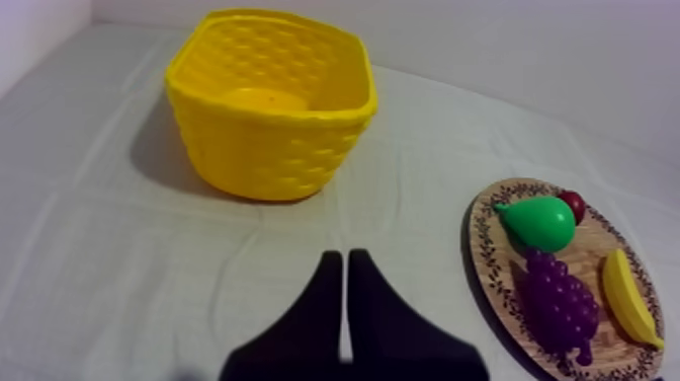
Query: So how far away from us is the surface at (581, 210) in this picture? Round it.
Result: ~18 inches
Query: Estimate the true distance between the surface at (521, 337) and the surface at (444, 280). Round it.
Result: ~4 inches
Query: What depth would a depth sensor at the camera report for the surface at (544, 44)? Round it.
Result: ~26 inches
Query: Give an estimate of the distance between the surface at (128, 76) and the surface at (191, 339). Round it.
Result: ~16 inches
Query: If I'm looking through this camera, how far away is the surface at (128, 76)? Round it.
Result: ~19 inches
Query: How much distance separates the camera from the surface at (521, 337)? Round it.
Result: ~13 inches
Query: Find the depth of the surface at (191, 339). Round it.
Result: ~10 inches
